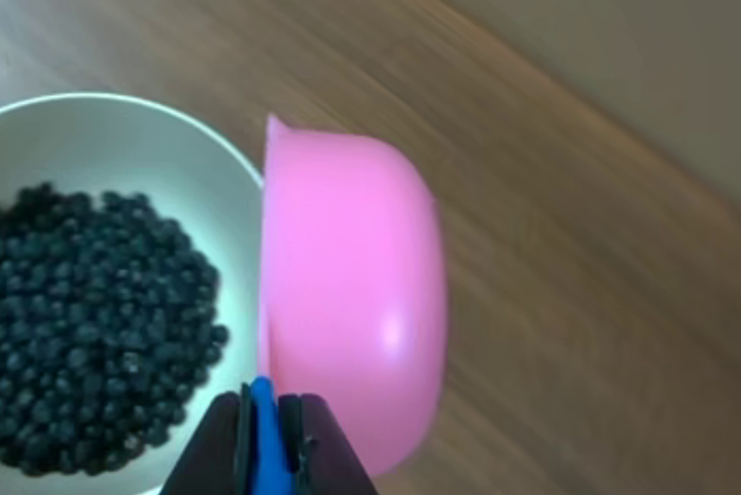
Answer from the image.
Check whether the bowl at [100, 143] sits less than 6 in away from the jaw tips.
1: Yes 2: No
2
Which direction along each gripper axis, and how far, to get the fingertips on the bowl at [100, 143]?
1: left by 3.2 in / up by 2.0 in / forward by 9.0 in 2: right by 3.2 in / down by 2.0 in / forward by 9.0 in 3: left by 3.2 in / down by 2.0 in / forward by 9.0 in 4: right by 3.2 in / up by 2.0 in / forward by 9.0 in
3
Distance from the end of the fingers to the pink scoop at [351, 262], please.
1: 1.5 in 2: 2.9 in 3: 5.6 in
1
